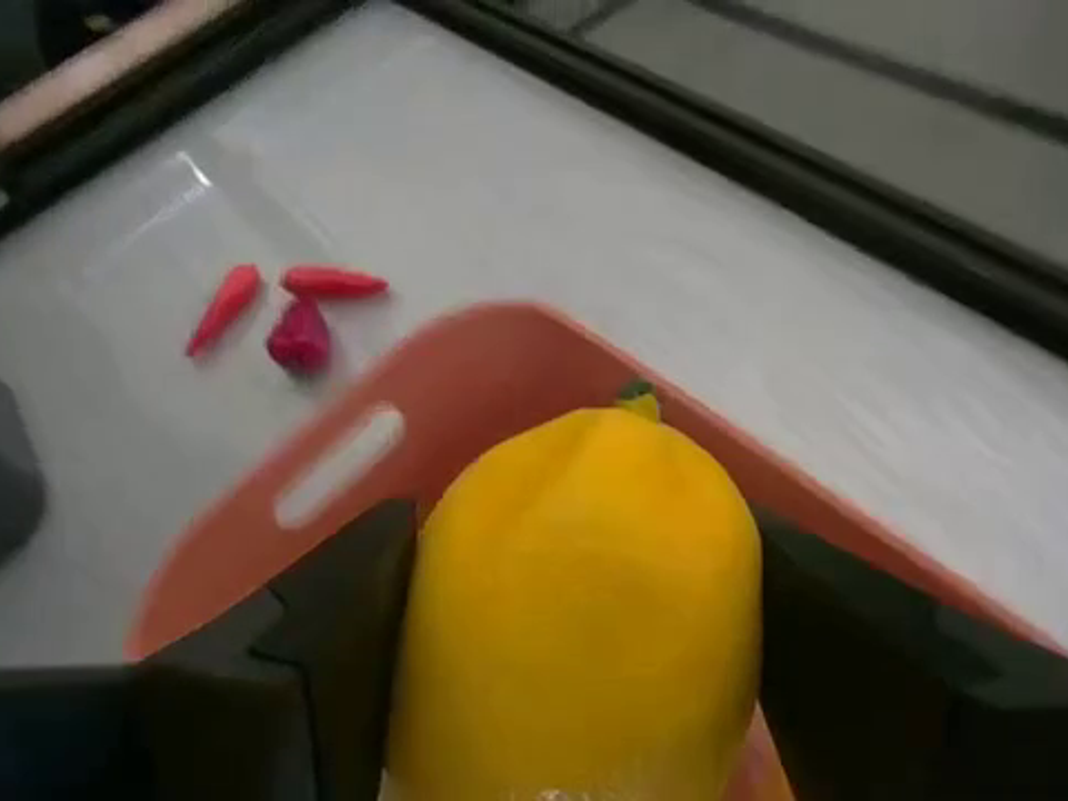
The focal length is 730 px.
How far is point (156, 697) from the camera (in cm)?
3.8
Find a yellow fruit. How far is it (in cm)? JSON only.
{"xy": [581, 646], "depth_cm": 8.1}
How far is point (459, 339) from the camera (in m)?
0.215
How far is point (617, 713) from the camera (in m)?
0.079
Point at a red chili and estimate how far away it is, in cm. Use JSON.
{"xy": [323, 281], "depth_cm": 33.7}
